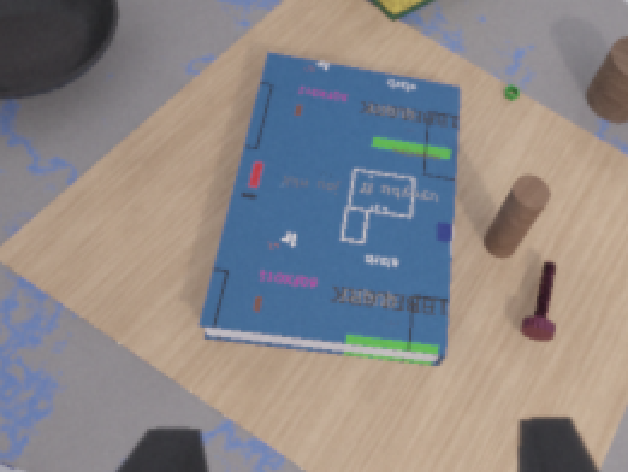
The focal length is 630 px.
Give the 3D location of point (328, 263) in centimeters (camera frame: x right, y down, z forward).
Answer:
(0.9, 1.5, 33.8)

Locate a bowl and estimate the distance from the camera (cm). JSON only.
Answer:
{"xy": [3, 22], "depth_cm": 42.9}

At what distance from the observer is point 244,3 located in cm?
45.1

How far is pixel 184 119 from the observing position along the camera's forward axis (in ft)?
1.322

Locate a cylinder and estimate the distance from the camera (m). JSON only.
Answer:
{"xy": [516, 215], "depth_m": 0.320}

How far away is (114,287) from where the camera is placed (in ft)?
1.154

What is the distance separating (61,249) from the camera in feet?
1.187

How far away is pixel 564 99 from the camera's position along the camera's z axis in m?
0.422

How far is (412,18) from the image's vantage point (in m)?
0.453

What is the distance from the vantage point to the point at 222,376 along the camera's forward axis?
0.330 m

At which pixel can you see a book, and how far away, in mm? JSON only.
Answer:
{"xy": [340, 215], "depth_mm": 351}

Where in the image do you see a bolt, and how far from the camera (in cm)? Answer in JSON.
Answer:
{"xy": [540, 323], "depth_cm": 32.3}

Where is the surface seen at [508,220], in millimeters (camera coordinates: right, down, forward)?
(105, -9, 328)

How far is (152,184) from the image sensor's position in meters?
0.381
